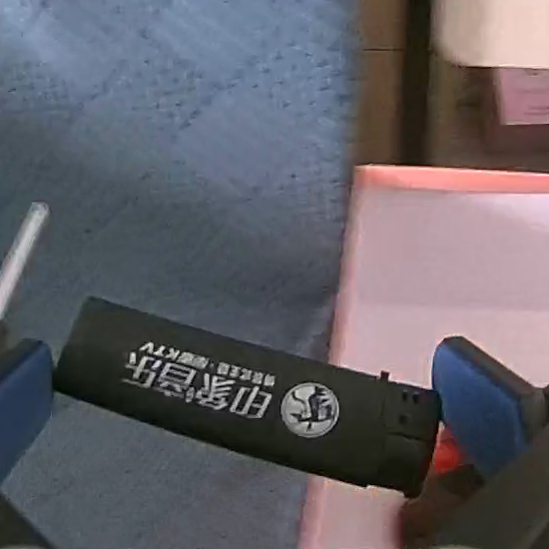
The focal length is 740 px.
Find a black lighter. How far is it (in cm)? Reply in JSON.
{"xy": [248, 405], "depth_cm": 11.8}
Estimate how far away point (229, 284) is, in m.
0.495
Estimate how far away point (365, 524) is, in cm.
36.1
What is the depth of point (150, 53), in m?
0.419
